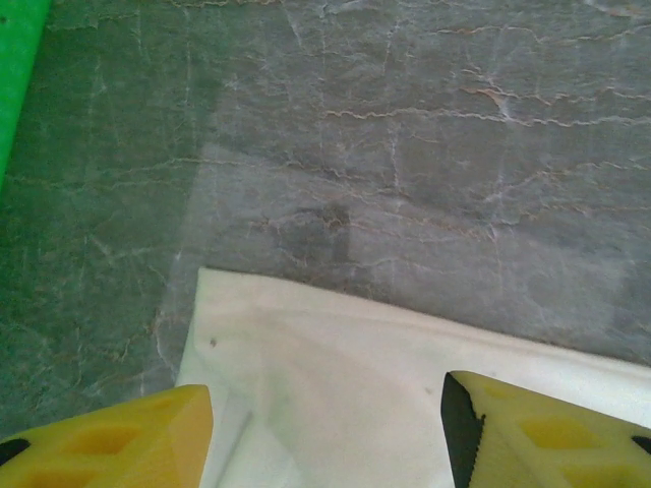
Operator: What is the Euclidean distance between pixel (485, 308) and pixel (32, 195)? (in centimeters) Roughly is fine. Leave out the unit.
Robot: 18
Operator: Pixel (533, 420) or pixel (361, 148): which one is nearer the camera?
Robot: pixel (533, 420)
Operator: Depth reading at pixel (431, 395)? (in centimeters) Roughly is fine. Leave out the unit.
Robot: 16
Operator: Depth of pixel (32, 195) from the viewer? (in centimeters) Roughly is fine. Leave out the unit.
Robot: 15
Operator: Say whether pixel (73, 198) is located less than 30 centimetres from the camera that shot this. Return a boolean.
Robot: True
Operator: Tell me how far into the scene pixel (511, 53) sits, measured from the camera. (in centimeters) Roughly is fine. Leave out the unit.
Robot: 15
Operator: How far is it from pixel (511, 53) over to pixel (73, 198)? (in centimeters) Roughly is fine. Leave out the unit.
Robot: 18
Operator: Checking: how far is pixel (485, 308) from my camera right now? (in centimeters) Roughly is fine. Leave out the unit.
Robot: 16
